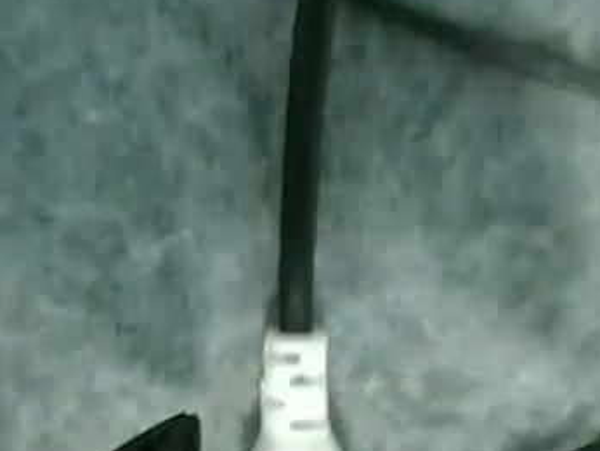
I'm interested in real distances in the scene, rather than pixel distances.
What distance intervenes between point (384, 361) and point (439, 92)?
0.045 meters

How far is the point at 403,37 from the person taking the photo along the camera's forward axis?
4.86 inches

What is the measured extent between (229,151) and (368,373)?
4.4 centimetres

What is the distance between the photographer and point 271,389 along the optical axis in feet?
0.401

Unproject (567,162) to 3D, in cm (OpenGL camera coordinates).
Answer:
(4.3, 1.0, -13.0)

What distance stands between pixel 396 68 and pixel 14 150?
6.0cm

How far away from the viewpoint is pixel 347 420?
0.132 m

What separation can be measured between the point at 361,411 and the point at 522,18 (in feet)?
0.224

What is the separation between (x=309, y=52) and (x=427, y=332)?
0.050 meters

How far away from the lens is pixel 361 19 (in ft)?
0.401

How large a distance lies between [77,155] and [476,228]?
65 millimetres

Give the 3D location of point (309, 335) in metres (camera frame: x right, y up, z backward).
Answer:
(0.002, -0.017, -0.122)

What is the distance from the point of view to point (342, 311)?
0.129m

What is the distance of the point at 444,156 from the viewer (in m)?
0.127

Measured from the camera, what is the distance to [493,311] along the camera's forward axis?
0.435ft

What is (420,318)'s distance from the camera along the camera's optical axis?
0.131 m

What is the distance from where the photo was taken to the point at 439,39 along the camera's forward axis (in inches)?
4.84

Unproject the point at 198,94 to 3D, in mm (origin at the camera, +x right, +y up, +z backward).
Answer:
(-15, 20, -120)
